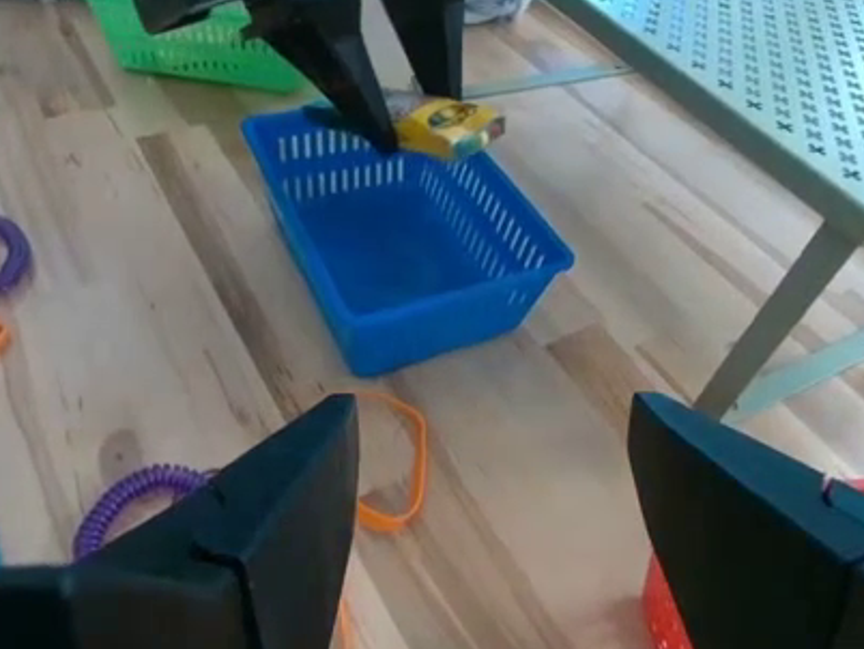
How wide must the gripper open to fit around the box?
Answer: About 4.3 cm.
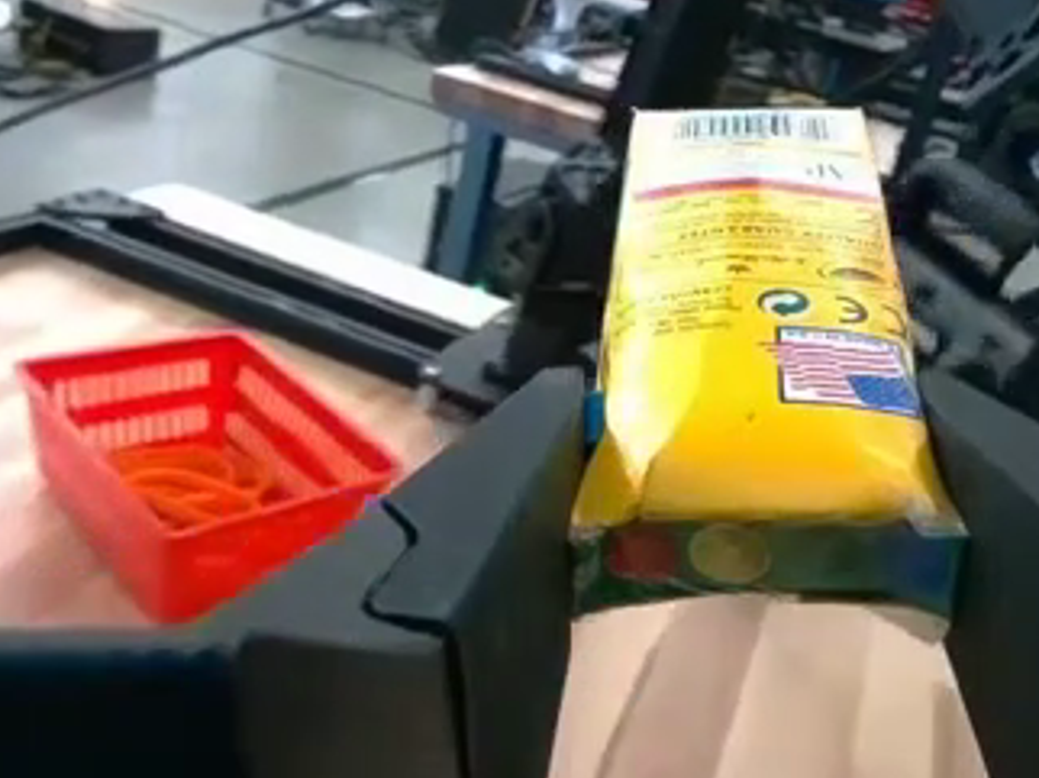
How wide must the gripper open to fit around the yellow rectangular block?
Answer: About 3.0 cm.
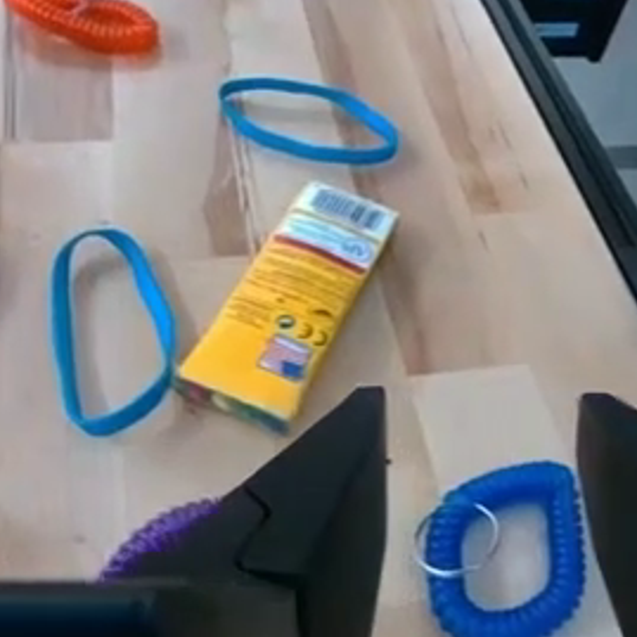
How wide must the gripper open to fit around the yellow crayon box?
Answer: About 3.6 cm.
